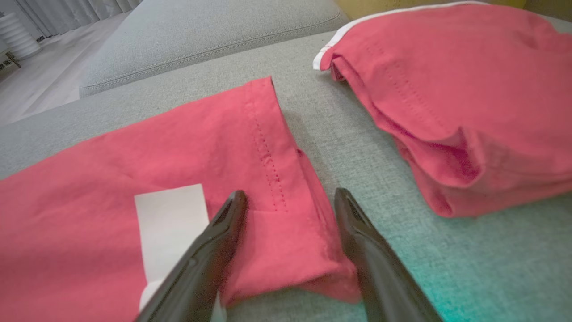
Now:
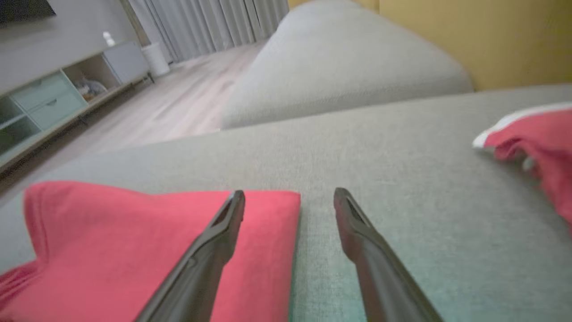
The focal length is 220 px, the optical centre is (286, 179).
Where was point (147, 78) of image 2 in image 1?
[10, 62]
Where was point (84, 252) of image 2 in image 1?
out of view
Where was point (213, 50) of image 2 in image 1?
[96, 18]
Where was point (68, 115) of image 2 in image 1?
out of view
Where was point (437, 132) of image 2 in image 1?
[287, 66]
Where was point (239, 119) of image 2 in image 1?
[98, 90]
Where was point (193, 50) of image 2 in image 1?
[69, 20]
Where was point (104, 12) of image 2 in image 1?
out of view
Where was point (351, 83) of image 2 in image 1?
[227, 32]
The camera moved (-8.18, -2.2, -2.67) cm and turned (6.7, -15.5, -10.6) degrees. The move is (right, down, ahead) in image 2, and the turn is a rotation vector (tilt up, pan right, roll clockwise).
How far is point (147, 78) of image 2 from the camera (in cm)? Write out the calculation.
Match in image 1: (10, 62)
Lens distortion: too large to triangulate
Estimated depth ≈ 282.2 cm
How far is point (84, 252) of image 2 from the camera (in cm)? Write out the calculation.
Match in image 1: out of view, so can't triangulate
Estimated depth ≈ 15.3 cm
